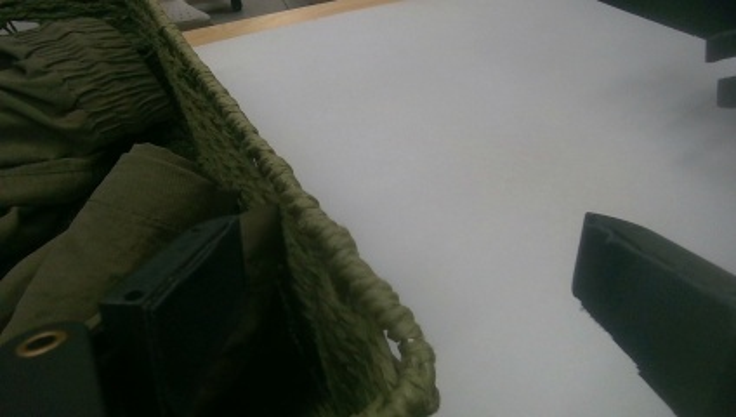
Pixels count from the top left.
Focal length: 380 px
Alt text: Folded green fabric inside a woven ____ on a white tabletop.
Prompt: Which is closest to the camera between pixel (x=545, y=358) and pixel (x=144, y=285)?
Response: In the depth comparison of pixel (x=545, y=358) and pixel (x=144, y=285), the closer one is pixel (x=144, y=285).

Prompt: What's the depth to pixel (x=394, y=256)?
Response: Judging by eye, pixel (x=394, y=256) is 23.1cm from the camera.

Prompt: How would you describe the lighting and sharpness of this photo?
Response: Dim and slightly blurry

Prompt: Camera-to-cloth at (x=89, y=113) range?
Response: Measured from the camera, the cloth at (x=89, y=113) is 21.8cm away.

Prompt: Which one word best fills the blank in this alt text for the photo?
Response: Basket

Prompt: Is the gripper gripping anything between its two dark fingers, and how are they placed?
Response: It isn't gripping anything; its fingers are open, one on each side of the basket's rim.

